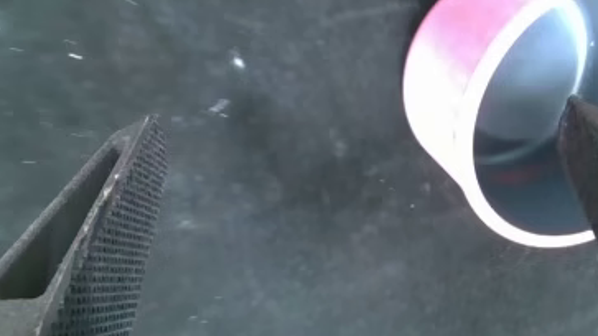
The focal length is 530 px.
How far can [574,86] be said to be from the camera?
201mm

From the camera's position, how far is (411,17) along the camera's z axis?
0.576ft

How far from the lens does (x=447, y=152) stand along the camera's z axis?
6.08 inches

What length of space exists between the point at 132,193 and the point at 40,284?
0.080ft

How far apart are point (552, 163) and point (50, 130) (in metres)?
0.18

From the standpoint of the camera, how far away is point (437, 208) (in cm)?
21.2

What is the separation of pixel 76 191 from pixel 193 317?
0.407ft

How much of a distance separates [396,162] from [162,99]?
0.09 m

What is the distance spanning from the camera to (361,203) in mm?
203

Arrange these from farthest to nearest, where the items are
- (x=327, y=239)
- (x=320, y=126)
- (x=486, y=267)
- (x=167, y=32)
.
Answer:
(x=486, y=267) > (x=327, y=239) > (x=320, y=126) > (x=167, y=32)

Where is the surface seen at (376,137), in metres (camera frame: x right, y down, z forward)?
(0.028, -0.011, 0.192)

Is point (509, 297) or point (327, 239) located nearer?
point (327, 239)

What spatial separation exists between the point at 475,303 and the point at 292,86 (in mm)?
134

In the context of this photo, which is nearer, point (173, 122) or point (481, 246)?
point (173, 122)

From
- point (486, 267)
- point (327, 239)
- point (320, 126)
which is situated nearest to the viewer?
point (320, 126)

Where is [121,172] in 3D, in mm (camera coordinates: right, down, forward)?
(-32, 1, 96)

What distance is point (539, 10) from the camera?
0.428 ft

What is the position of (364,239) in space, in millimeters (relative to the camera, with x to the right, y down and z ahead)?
(26, 28, 211)

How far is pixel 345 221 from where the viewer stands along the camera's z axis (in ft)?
0.67

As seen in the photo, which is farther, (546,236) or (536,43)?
(536,43)

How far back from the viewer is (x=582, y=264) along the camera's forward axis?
9.59 inches

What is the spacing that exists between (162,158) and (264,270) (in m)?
0.10

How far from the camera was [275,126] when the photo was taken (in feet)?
0.59
